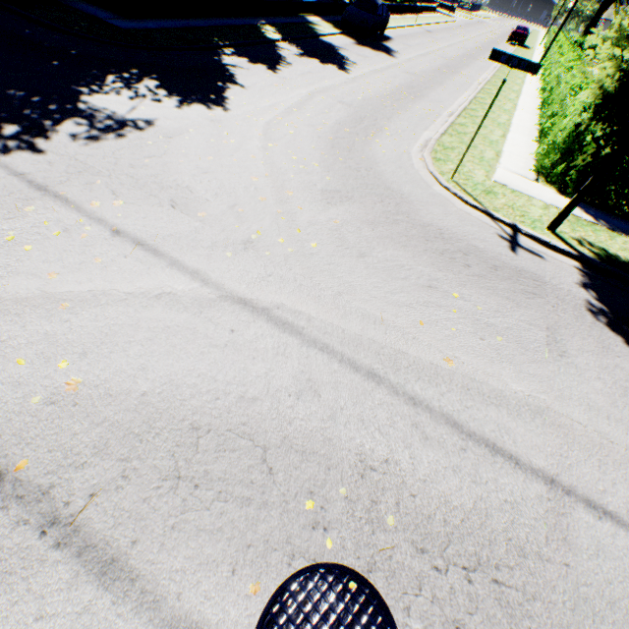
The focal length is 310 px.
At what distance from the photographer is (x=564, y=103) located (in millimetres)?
10531

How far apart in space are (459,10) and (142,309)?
88452 millimetres

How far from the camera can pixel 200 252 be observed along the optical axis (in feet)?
15.3

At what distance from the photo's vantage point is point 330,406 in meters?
3.49

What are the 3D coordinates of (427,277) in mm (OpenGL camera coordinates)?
(1898, 622, -5305)

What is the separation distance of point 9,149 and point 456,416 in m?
8.11

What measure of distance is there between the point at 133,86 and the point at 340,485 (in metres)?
10.2

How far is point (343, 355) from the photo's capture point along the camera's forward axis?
13.0ft

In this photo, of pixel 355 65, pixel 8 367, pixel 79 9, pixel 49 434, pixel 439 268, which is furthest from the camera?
pixel 355 65

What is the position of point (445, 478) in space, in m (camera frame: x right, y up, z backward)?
(1.35, -1.69, -3.24)

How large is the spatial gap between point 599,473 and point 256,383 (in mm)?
4061

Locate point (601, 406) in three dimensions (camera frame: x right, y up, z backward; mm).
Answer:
(3899, -1246, -4266)

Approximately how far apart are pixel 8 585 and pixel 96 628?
0.69 meters

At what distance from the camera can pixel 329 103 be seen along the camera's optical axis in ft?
33.5

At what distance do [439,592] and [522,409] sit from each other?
2.36 metres

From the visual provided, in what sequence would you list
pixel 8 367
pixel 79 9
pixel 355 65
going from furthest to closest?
pixel 355 65
pixel 79 9
pixel 8 367

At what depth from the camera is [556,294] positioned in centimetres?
579

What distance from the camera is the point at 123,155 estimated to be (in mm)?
5914

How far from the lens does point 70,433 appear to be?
9.29 feet

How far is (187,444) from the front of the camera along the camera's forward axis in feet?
9.71

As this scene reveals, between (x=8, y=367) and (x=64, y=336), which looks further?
(x=64, y=336)

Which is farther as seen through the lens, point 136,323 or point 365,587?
point 136,323

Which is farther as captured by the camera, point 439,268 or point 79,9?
point 79,9
